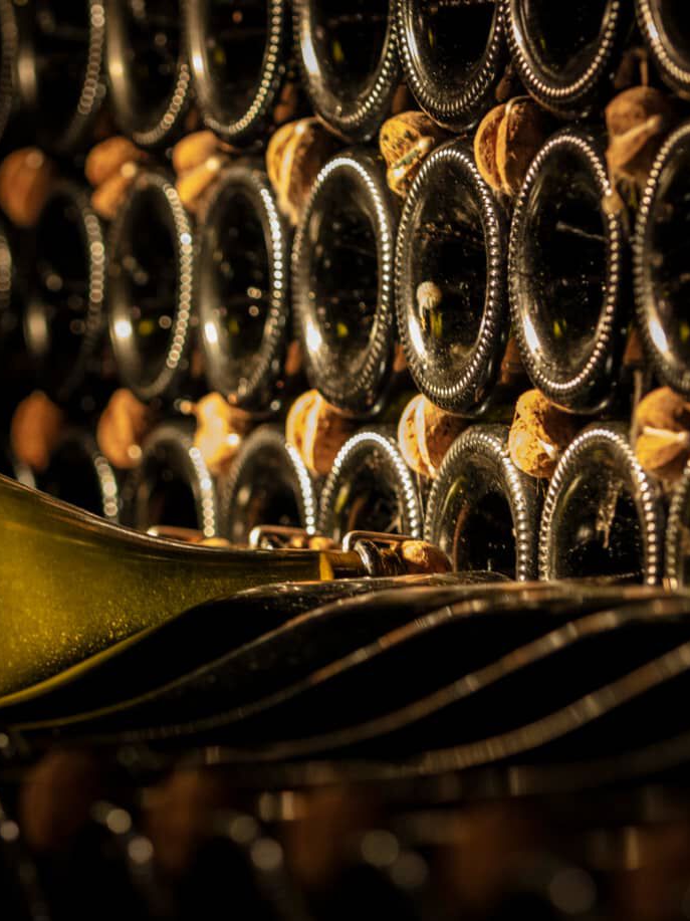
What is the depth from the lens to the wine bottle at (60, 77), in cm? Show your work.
Edge pixels: (60, 0), (60, 155)
Actual size across the line of sight ≈ 5.5 cm
Size in pixels = 155 - 0 = 155 px
Focal length ≈ 5040 px
Depth = focal length * actual size / size in pixels = 5040 * 5.5 / 155 = 178.8 cm
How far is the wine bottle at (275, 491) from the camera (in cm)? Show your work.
Edge pixels: (273, 425), (232, 541)
Actual size across the line of sight ≈ 4.0 cm
Size in pixels = sqrt((273 - 232)^2 + (541 - 425)^2) = 123 px
Depth = focal length * actual size / size in pixels = 5040 * 4.0 / 123 = 163.9 cm
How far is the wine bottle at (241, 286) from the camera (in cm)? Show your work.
Edge pixels: (242, 161), (241, 408)
Actual size across the line of sight ≈ 8.0 cm
Size in pixels = sqrt((242 - 241)^2 + (408 - 161)^2) = 247 px
Depth = focal length * actual size / size in pixels = 5040 * 8.0 / 247 = 163.2 cm
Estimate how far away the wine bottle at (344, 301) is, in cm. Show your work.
Edge pixels: (350, 149), (350, 416)
Actual size across the line of sight ≈ 8.4 cm
Size in pixels = 416 - 149 = 267 px
Depth = focal length * actual size / size in pixels = 5040 * 8.4 / 267 = 158.6 cm
